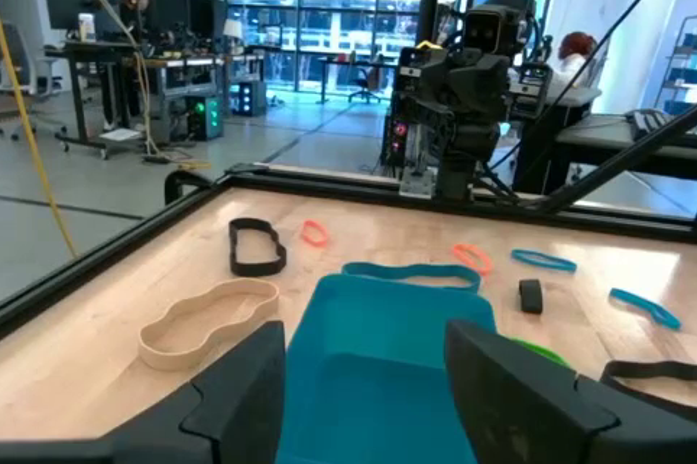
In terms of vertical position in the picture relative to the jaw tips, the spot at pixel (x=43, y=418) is further down.
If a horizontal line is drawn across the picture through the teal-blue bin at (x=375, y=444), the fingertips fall above it.
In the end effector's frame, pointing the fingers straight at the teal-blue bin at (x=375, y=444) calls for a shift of 2.4 cm to the right and 15.4 cm down.
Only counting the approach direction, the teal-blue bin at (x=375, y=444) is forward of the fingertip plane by 13.3 cm.
